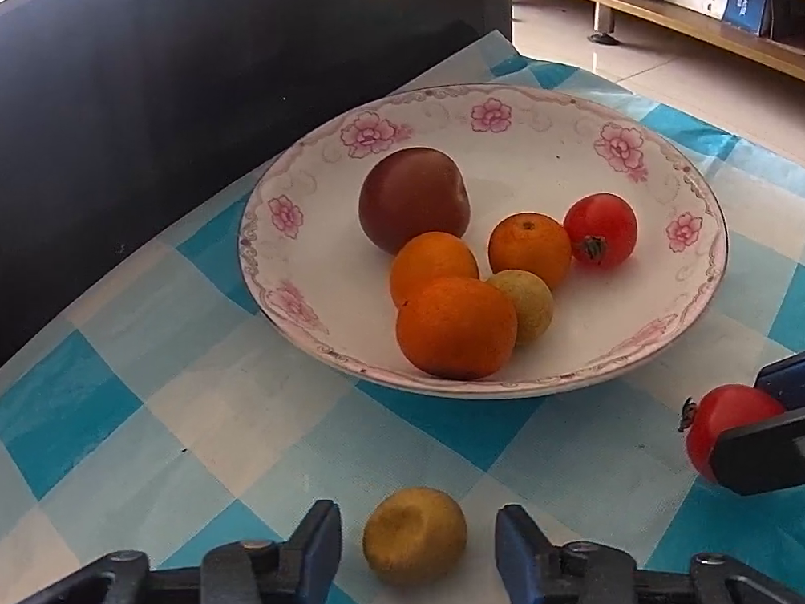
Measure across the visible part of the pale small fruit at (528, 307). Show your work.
Physical span ≈ 2.4 cm
Edge pixels: (509, 269), (542, 334)
Apparent span = √((542 − 509)² + (334 − 269)²) = 73 px
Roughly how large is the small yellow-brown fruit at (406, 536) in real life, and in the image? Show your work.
Physical span ≈ 2.9 cm
Edge pixels: (362, 542), (468, 530)
Apparent span = √((468 − 362)² + (542 − 530)²) = 107 px
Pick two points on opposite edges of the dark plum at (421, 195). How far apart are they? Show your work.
Physical span ≈ 4.1 cm
Edge pixels: (358, 213), (464, 184)
Apparent span = √((464 − 358)² + (213 − 184)²) = 110 px
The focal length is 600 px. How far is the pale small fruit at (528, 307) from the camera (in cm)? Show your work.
Distance from the camera = focal length × physical span ÷ apparent span = 600 × 2.4 ÷ 73 = 19.7 cm
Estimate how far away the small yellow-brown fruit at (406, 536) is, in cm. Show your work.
Distance from the camera = focal length × physical span ÷ apparent span = 600 × 2.9 ÷ 107 = 16.3 cm
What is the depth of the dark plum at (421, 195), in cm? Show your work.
Distance from the camera = focal length × physical span ÷ apparent span = 600 × 4.1 ÷ 110 = 22.4 cm
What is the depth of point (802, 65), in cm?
77.9
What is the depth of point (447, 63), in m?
0.322
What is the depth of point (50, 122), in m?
0.195
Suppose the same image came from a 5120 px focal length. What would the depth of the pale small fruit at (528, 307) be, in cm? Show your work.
Distance from the camera = focal length × physical span ÷ apparent span = 5120 × 2.4 ÷ 73 = 168.3 cm
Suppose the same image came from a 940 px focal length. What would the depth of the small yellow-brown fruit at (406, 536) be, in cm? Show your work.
Distance from the camera = focal length × physical span ÷ apparent span = 940 × 2.9 ÷ 107 = 25.5 cm
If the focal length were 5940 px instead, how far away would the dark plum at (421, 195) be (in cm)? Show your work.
Distance from the camera = focal length × physical span ÷ apparent span = 5940 × 4.1 ÷ 110 = 221.4 cm
